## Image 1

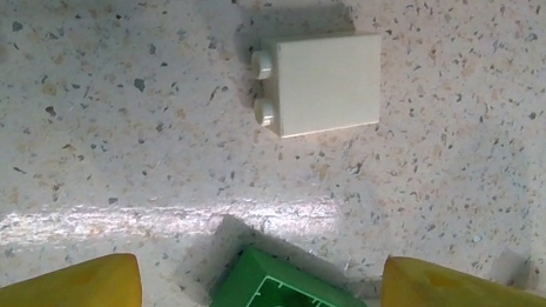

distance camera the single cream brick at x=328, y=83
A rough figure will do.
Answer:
15 centimetres.
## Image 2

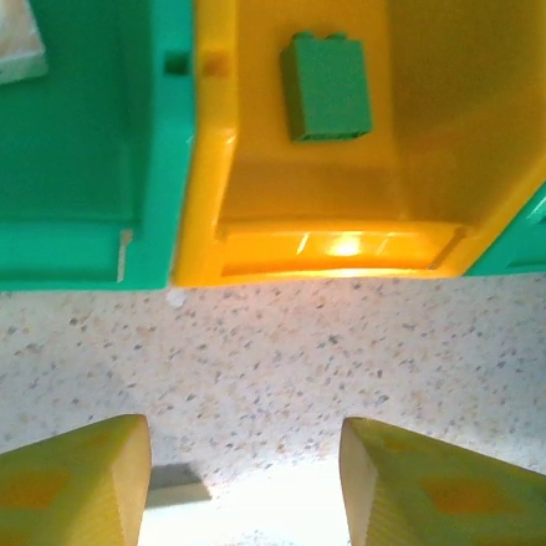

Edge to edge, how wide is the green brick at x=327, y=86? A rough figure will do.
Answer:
3 centimetres.
